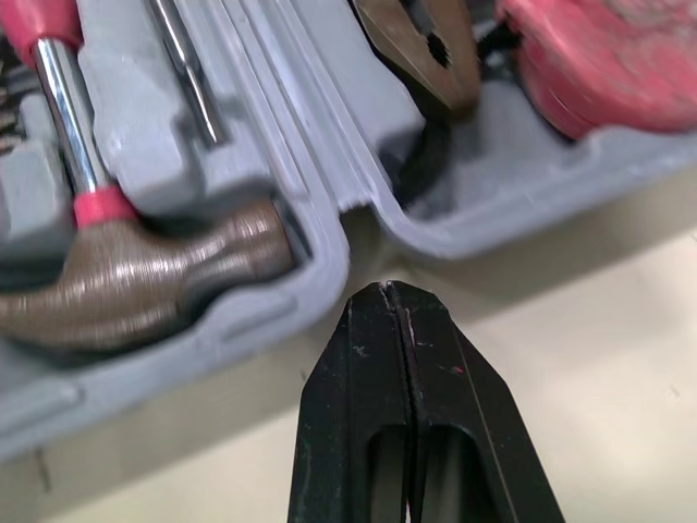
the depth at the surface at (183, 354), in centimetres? 7.9 cm
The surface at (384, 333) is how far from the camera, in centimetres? 7.5 cm
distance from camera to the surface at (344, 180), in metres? 0.092 m
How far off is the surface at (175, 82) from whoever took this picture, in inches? 3.9 in
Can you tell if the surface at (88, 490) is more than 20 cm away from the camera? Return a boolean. false
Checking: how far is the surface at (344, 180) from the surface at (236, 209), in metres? 0.025 m
